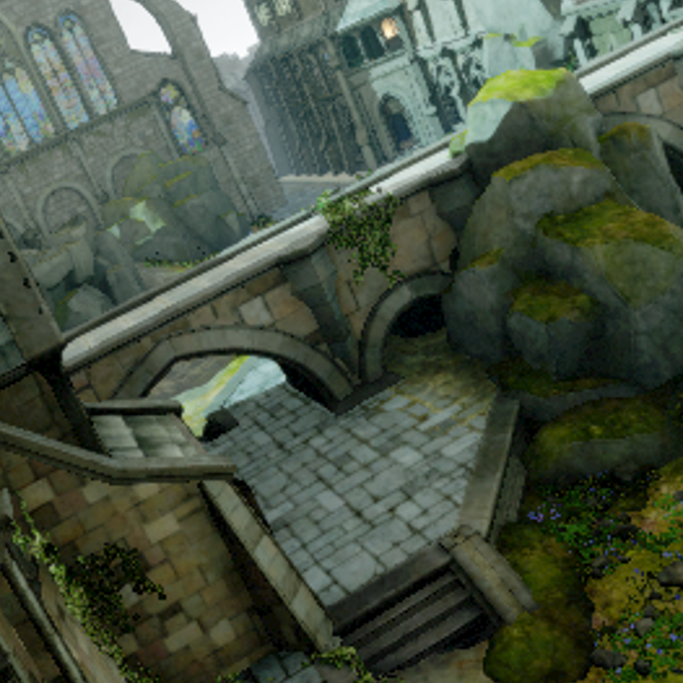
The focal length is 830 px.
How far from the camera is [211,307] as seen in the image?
75.5ft

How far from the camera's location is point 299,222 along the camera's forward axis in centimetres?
2722

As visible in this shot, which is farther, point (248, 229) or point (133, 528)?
point (248, 229)

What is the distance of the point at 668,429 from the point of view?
19.6 metres

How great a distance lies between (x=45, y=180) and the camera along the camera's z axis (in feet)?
167

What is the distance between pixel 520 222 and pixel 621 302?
11.5 feet

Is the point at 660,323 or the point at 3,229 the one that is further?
the point at 660,323

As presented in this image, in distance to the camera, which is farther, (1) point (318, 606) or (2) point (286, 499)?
(2) point (286, 499)

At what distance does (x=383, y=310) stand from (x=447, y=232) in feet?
10.2

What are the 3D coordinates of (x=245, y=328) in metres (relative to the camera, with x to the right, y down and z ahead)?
(-2.83, -0.41, 23.44)

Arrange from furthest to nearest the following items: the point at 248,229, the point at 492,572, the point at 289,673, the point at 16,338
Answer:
the point at 248,229 > the point at 492,572 > the point at 289,673 > the point at 16,338

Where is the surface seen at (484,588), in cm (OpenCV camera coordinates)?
(258, 466, 1675)

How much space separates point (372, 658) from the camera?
16309 mm

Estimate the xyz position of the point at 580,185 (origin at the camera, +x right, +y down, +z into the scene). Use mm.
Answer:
(5885, -4028, 22193)

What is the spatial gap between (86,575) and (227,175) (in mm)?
44084

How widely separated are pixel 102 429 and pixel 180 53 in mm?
42261

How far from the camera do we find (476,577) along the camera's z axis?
664 inches

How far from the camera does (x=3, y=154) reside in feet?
164

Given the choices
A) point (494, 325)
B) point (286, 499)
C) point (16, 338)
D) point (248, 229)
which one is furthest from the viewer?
point (248, 229)

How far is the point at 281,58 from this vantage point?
58.3m

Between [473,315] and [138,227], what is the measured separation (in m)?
30.8

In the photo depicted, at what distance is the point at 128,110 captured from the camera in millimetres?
52314

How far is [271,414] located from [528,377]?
8.48 metres
